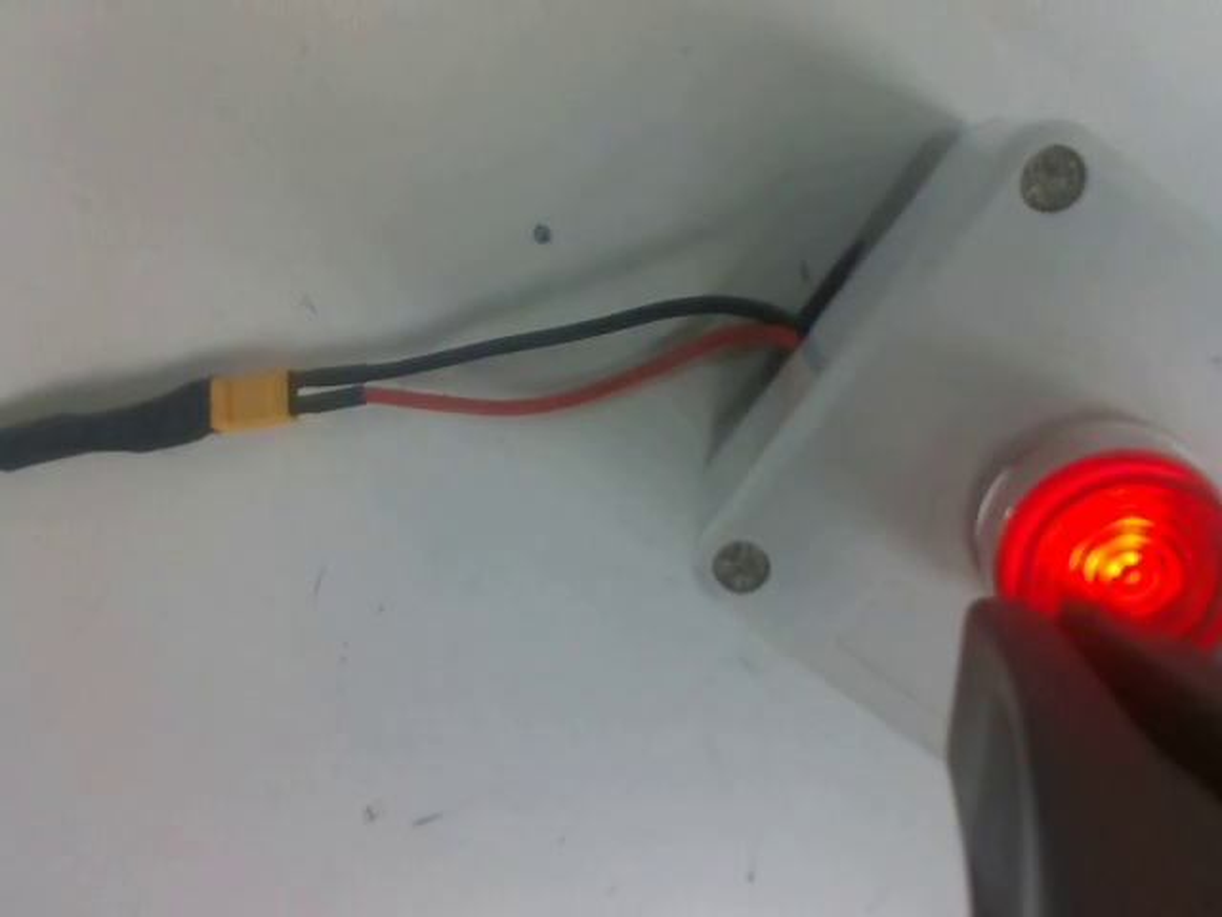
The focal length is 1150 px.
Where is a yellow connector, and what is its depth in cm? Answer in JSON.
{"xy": [251, 402], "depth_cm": 22.3}
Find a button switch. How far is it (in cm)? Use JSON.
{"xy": [1116, 545], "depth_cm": 12.9}
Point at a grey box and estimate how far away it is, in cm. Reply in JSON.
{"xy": [898, 383], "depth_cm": 14.0}
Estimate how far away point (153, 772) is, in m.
0.256
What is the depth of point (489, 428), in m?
0.225
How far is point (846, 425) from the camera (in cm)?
14.2
